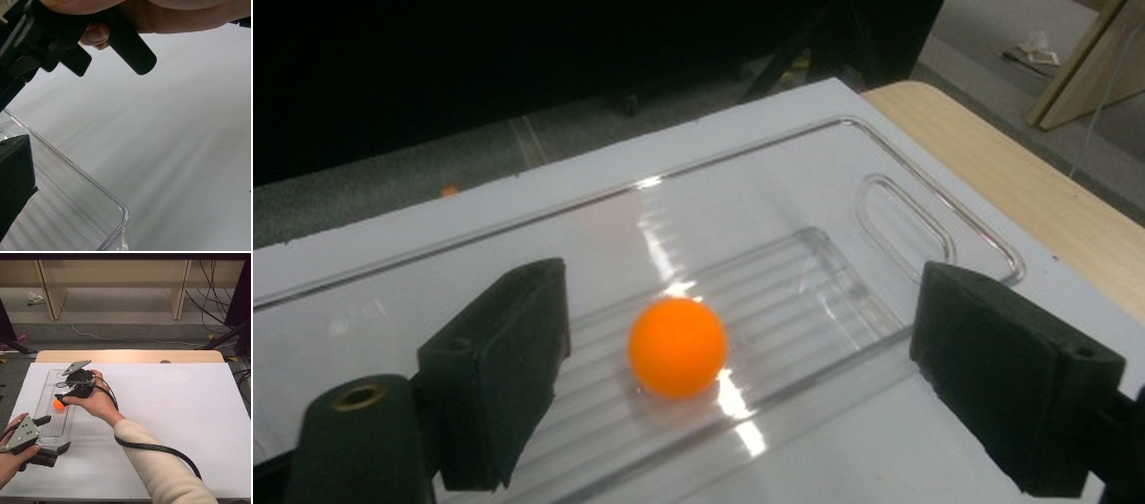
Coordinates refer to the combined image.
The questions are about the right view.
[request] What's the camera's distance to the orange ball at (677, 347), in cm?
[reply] 17.5
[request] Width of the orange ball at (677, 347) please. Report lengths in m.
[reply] 0.039
